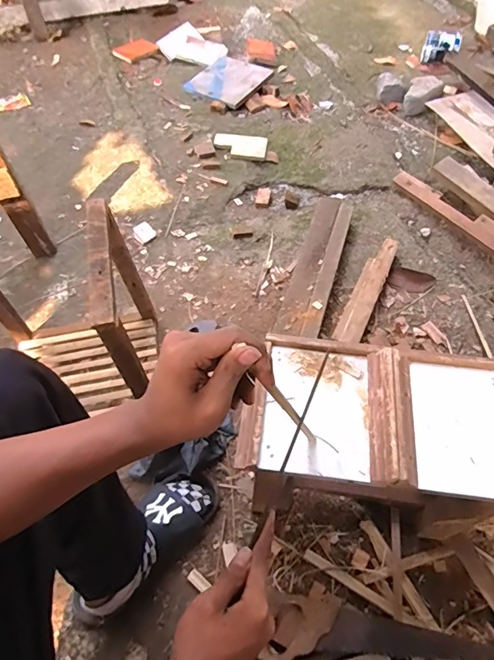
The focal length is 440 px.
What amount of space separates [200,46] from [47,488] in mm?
1965

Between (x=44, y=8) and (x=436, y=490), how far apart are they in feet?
7.917

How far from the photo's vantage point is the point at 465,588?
738mm

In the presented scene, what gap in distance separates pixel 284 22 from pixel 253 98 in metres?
0.707

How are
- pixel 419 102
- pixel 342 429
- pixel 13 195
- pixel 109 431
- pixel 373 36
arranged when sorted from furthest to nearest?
1. pixel 373 36
2. pixel 419 102
3. pixel 13 195
4. pixel 342 429
5. pixel 109 431

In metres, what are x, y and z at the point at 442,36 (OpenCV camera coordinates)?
(0.747, -1.124, 1.608)

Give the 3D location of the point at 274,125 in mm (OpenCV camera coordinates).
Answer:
(98, -721, 1513)

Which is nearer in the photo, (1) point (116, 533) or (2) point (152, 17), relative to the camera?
(1) point (116, 533)

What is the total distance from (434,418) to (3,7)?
7.771ft

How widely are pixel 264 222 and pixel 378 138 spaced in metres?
0.561

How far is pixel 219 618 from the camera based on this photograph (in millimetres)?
390

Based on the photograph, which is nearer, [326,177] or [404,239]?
[404,239]

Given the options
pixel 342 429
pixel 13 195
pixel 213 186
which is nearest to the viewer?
pixel 342 429

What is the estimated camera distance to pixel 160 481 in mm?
842

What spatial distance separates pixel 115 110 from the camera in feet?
5.183

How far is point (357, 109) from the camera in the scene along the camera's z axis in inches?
60.70

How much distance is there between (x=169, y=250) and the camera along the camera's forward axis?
118.3 centimetres

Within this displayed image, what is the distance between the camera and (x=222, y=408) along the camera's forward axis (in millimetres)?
351

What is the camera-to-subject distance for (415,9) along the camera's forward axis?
1976 millimetres

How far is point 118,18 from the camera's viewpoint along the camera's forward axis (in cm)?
200.6

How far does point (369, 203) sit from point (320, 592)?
0.992 meters

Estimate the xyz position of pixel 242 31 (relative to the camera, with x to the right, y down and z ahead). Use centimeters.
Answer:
(-2.1, -135.9, 194.8)
